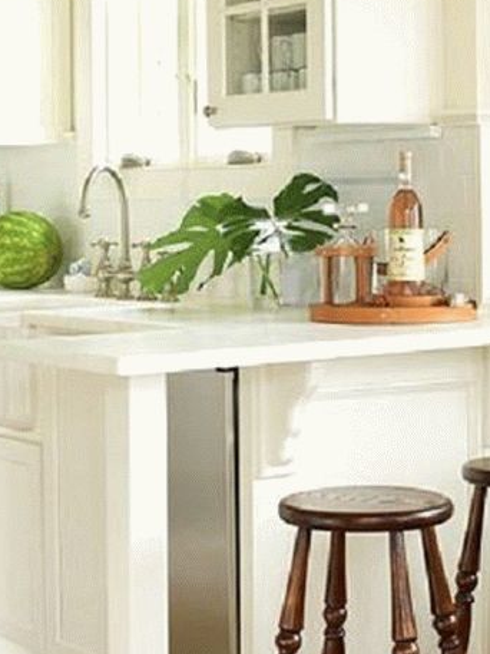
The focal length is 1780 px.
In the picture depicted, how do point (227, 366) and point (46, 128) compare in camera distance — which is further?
point (46, 128)

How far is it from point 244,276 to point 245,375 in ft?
4.02

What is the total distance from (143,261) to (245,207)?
3.15 feet

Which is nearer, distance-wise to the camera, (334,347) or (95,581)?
(334,347)

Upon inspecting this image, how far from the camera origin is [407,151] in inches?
169

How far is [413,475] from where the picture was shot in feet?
12.8

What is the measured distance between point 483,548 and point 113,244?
66.8 inches

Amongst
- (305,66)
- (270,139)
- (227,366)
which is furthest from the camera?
(270,139)

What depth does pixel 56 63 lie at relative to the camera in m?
5.61

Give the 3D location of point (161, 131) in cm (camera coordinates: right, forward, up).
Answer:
(-25, 529, 58)

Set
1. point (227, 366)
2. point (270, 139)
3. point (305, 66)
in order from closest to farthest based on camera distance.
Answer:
point (227, 366)
point (305, 66)
point (270, 139)

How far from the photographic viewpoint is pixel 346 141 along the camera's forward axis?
4505 millimetres

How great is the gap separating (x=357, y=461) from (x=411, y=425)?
0.54 feet

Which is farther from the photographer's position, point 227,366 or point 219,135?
point 219,135

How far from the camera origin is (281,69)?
164 inches

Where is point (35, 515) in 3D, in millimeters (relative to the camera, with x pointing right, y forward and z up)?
(-514, 4361, -461)

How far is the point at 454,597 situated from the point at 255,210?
41.2 inches

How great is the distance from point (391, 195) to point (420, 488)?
834mm

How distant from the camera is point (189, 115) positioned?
5.09 m

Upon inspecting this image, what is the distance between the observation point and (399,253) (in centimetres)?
398

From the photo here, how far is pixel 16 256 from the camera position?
5490 mm

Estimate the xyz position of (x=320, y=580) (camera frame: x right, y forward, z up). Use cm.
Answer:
(16, 373, -53)

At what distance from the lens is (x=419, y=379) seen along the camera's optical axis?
390 cm
